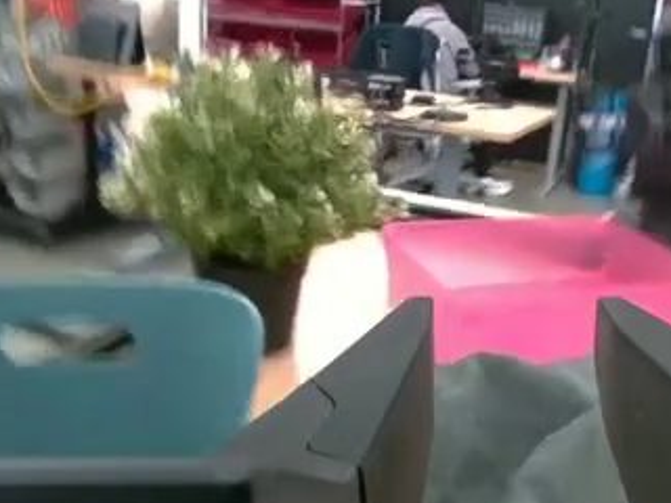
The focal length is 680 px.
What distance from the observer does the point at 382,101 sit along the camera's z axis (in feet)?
7.20

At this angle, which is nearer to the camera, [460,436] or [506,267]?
[460,436]

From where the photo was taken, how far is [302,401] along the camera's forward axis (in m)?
0.07

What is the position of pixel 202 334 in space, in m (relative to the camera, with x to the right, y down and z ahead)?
(-0.059, 0.038, 0.332)

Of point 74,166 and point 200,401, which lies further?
point 74,166

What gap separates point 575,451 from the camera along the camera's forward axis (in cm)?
31.1

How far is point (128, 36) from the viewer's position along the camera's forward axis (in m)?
2.75

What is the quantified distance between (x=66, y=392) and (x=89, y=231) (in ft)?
10.06

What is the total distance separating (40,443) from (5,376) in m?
0.04

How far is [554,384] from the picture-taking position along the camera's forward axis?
373 millimetres

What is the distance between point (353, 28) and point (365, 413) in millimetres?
4173

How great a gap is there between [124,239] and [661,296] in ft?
9.56

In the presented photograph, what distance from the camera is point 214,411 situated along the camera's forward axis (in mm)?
332

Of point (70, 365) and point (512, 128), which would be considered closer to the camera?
point (70, 365)

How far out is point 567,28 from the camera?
142.81 inches

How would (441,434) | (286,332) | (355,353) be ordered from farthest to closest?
(286,332) → (441,434) → (355,353)

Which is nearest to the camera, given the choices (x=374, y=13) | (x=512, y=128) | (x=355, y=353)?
(x=355, y=353)

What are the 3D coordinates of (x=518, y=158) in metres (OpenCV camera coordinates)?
(0.947, -0.480, 3.384)

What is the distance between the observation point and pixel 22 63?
289.4 cm

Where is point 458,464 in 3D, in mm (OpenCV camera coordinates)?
(66, 113, 360)

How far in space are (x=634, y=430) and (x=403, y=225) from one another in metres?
0.56

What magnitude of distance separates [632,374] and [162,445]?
294 millimetres

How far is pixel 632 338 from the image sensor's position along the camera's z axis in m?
0.08
